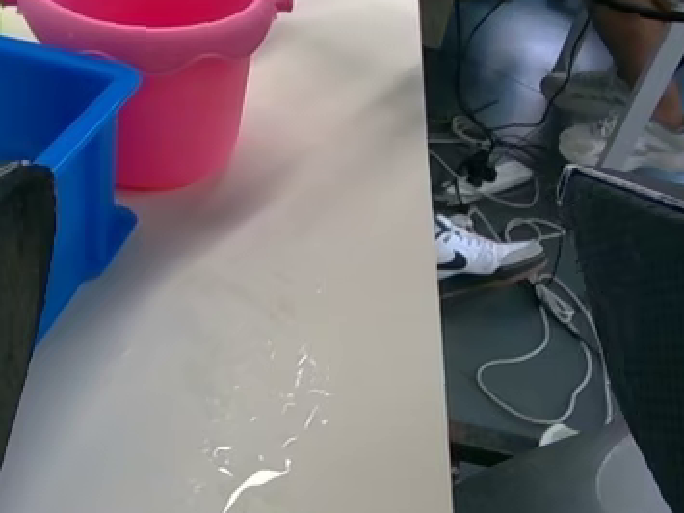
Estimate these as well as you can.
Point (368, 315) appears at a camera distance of 312 millimetres.
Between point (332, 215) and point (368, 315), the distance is 64 millimetres.
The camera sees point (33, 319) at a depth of 87 millimetres.
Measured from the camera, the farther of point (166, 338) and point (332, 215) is point (332, 215).
